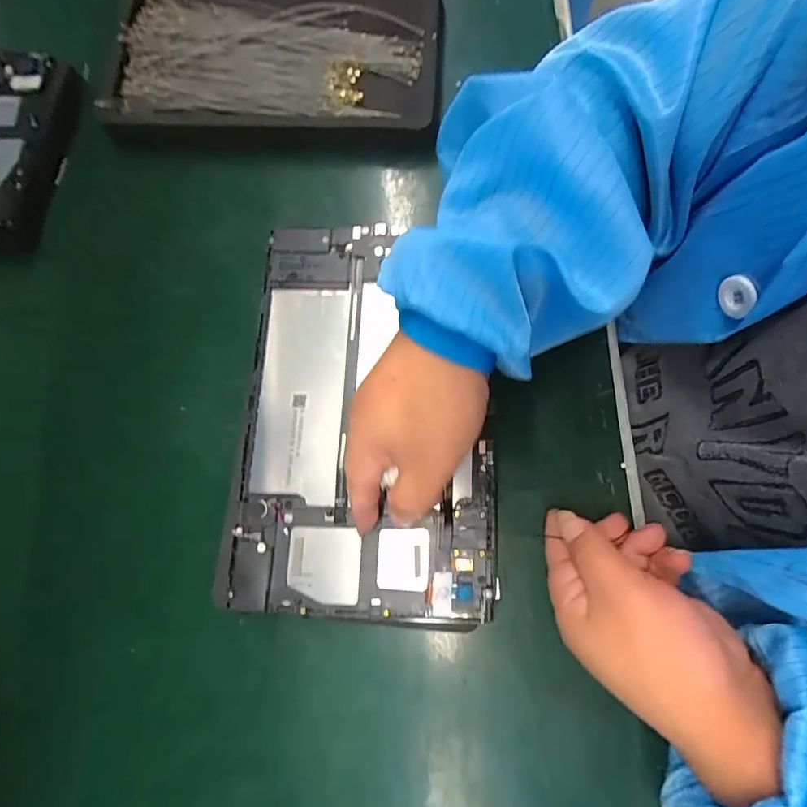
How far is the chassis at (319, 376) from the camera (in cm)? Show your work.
Endpoints: (357, 224), (357, 621)
True span ≈ 24.1 cm
Span in pixels = 621 - 224 = 397 px
Focal length ≈ 460 px
Depth = focal length · true span / span in pixels = 460 · 24.1 / 397 = 27.9 cm
